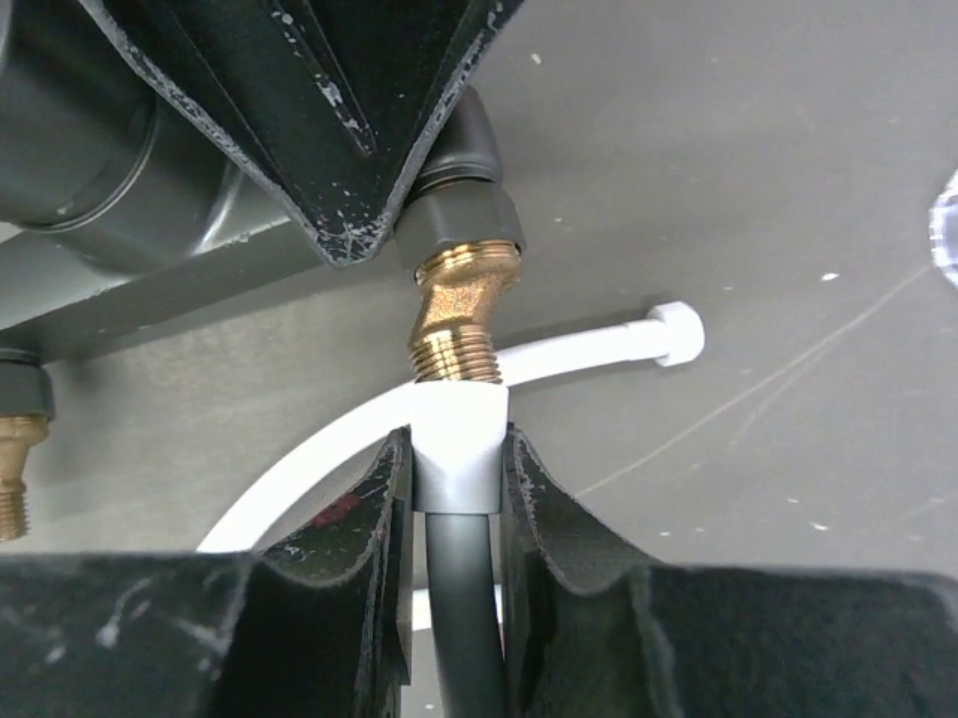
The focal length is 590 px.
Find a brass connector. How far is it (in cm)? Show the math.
Location: (464, 280)
Edge pixels: (457, 378), (471, 244)
Span in the image = √((471 - 457)² + (378 - 244)²) = 135 px
Actual span ≈ 2.9 cm
Distance = focal length × actual span / span in the image = 590 × 2.9 / 135 = 12.7 cm
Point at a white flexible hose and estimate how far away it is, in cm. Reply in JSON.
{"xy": [669, 337], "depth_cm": 22.6}
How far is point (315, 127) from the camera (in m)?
0.113
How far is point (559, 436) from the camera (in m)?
0.237
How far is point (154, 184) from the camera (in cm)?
12.7
